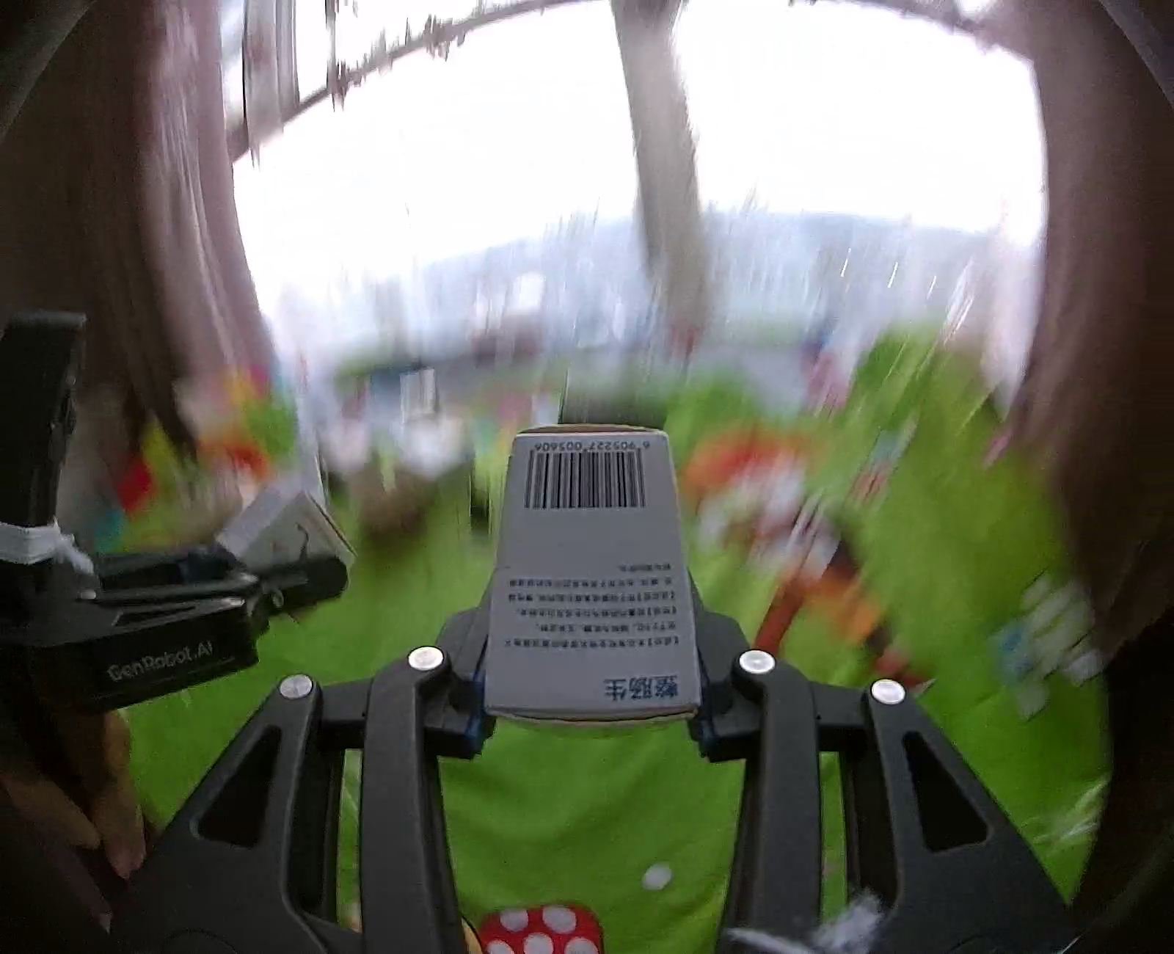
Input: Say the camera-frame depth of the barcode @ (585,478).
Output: Roughly 0.100 meters from the viewpoint.
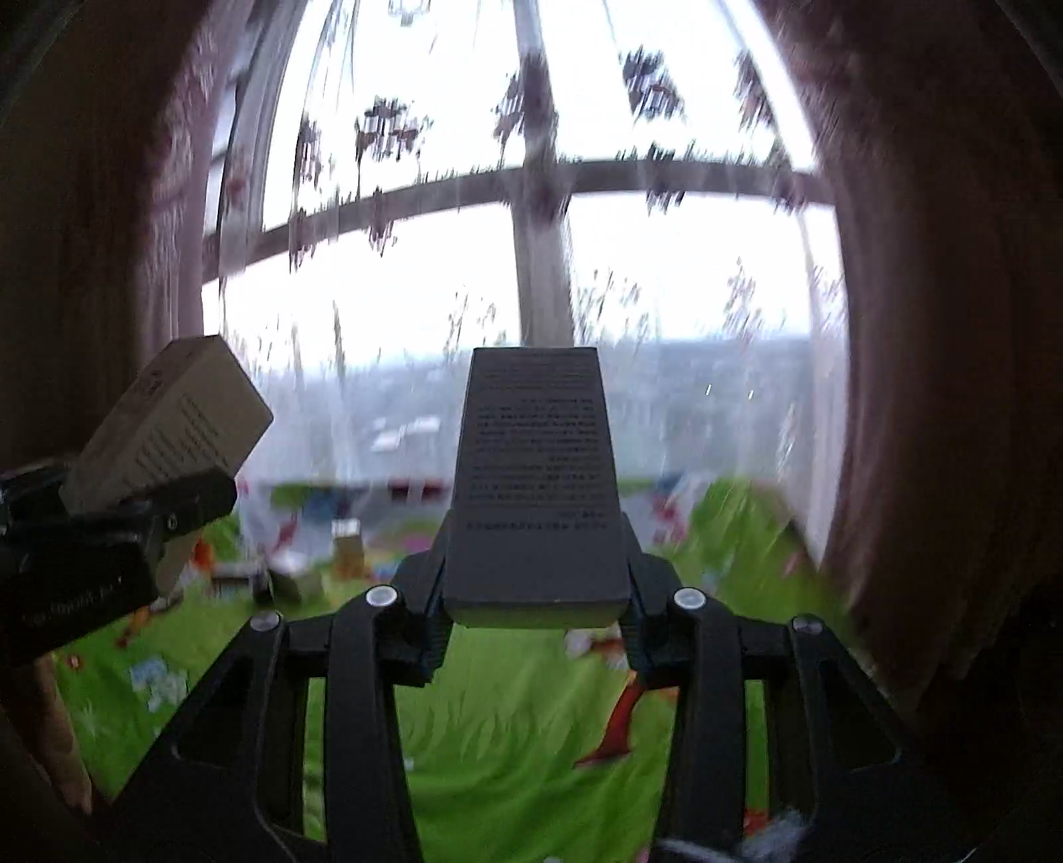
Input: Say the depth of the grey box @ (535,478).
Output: Roughly 0.099 meters from the viewpoint.
